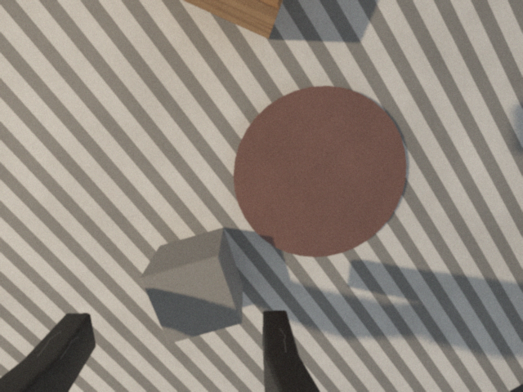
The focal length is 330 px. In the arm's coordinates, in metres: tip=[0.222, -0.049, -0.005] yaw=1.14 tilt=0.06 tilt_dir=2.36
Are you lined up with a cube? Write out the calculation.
Cube: at (194, 286)
Spot straight below the gripper: (188, 296)
Error right in the image ≈ 0.003 m
Error up in the image ≈ 0.005 m
Image right, in the arm's axes = (cos(yaw), sin(yaw)) = (cos(1.14), sin(1.14)) = (0.418, 0.909)
Image up, in the arm's axes = (-sin(yaw), cos(yaw)) = (-0.909, 0.418)
Move = error right × image right + error up × image up = 0.003 × (0.418, 0.909) + 0.005 × (-0.909, 0.418) = (-0.003, 0.005) m
Target = tip + move = (0.222, -0.049) + (-0.003, 0.005) = (0.219, -0.044) m
Length of the move = √((-0.003)² + 0.005²) = 0.006 m
Lined up (within 0.02 m)? 0.006 < 0.02, so yes
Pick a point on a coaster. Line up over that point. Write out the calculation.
Coaster: at (319, 171)
Spot straight below the gripper: (188, 296)
Error right in the image ≈ 0.069 m
Error up in the image ≈ 0.055 m
Image right, in the arm's axes = (cos(yaw), sin(yaw)) = (cos(1.14), sin(1.14)) = (0.418, 0.909)
Image up, in the arm's axes = (-sin(yaw), cos(yaw)) = (-0.909, 0.418)
Move = error right × image right + error up × image up = 0.069 × (0.418, 0.909) + 0.055 × (-0.909, 0.418) = (-0.021, 0.086) m
Target = tip + move = (0.222, -0.049) + (-0.021, 0.086) = (0.201, 0.037) m
Length of the move = √((-0.021)² + 0.086²) = 0.089 m
Lined up already (within 0.02 m)? 0.089 ≥ 0.02, so no
